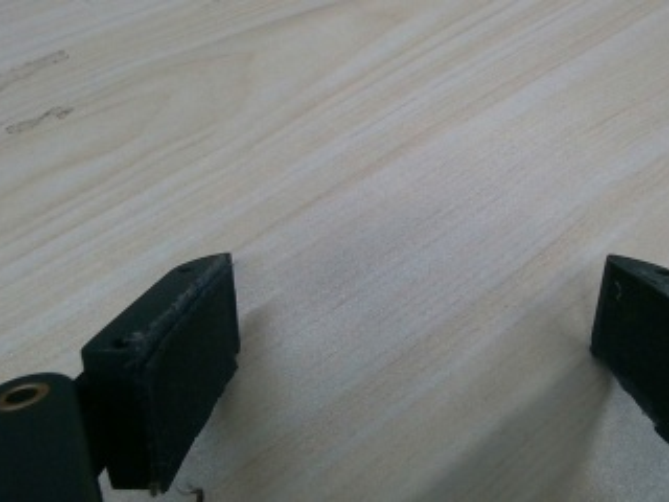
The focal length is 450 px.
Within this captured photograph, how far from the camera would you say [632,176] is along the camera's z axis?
122 mm

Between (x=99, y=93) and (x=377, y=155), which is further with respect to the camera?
(x=99, y=93)

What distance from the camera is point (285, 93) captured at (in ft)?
0.477

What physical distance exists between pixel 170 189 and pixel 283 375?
0.207ft

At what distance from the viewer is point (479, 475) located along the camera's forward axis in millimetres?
92

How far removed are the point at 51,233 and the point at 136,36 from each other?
78 millimetres

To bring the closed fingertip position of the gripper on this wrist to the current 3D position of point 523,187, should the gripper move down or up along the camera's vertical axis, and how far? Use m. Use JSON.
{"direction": "up", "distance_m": 0.024}

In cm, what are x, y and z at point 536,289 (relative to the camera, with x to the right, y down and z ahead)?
(5.1, 1.0, 10.9)

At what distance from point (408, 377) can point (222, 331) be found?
1.71 inches

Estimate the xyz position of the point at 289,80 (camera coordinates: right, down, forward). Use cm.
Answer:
(-1.4, -5.5, 14.8)

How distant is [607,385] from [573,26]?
0.125 m

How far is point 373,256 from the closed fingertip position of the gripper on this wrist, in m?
0.013

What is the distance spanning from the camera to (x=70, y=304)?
118 millimetres

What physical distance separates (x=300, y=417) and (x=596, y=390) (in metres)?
0.066

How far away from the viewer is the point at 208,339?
0.265 ft

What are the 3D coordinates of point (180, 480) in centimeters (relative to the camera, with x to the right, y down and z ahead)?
(-3.0, 4.5, 9.2)

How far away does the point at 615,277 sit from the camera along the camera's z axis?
8.0 centimetres

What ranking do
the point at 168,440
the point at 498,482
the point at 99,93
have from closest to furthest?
the point at 168,440 < the point at 498,482 < the point at 99,93

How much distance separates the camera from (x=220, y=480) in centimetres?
9.7

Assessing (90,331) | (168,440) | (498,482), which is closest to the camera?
(168,440)

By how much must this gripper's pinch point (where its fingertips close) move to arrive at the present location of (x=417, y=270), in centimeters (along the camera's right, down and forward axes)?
(0.0, -0.1, 0.3)

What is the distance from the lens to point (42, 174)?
0.451 ft

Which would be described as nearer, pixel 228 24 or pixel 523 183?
pixel 523 183

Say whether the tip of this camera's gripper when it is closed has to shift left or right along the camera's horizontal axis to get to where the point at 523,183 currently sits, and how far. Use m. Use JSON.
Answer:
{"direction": "right", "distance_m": 0.033}

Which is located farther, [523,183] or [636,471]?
[523,183]

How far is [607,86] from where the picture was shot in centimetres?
13.7

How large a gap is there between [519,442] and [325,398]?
44 mm
